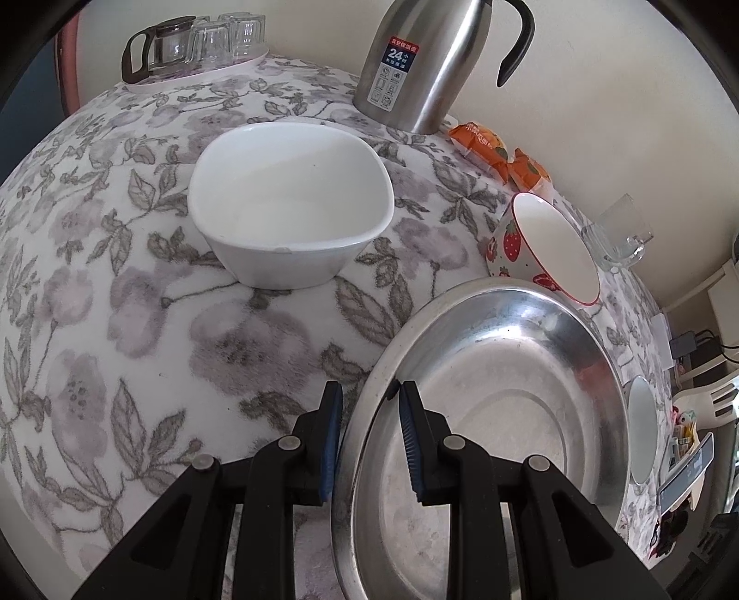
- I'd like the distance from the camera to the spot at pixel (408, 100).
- It's about 260 millimeters away.
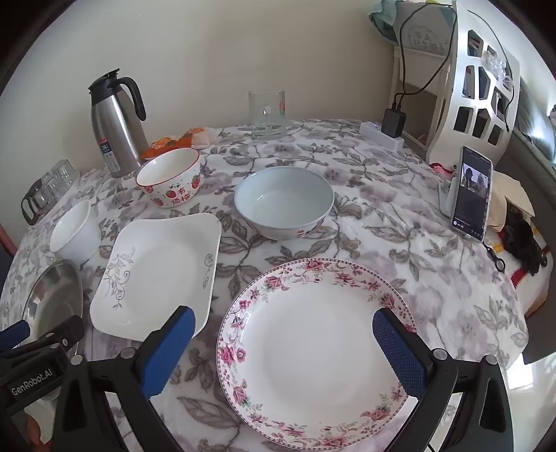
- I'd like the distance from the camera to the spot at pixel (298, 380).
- It's about 164 millimeters away.
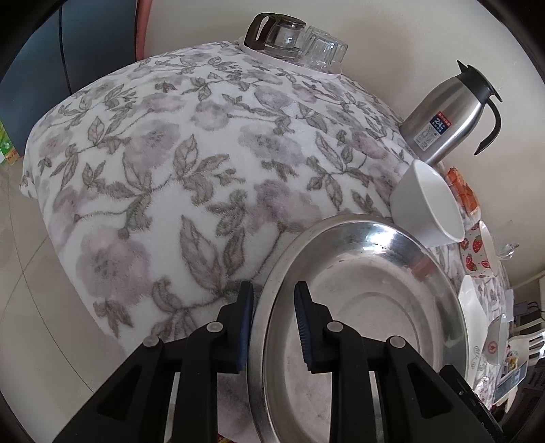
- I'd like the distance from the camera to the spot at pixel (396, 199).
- It's about 225 millimeters away.
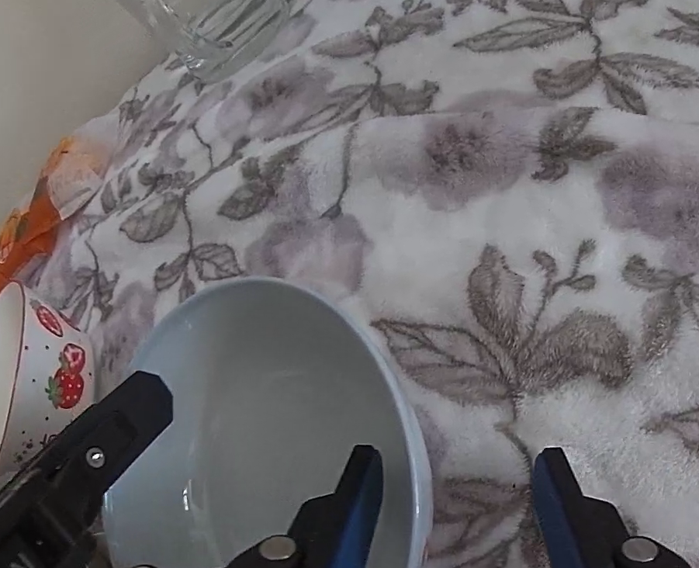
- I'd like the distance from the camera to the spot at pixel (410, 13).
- It's about 233 millimeters away.
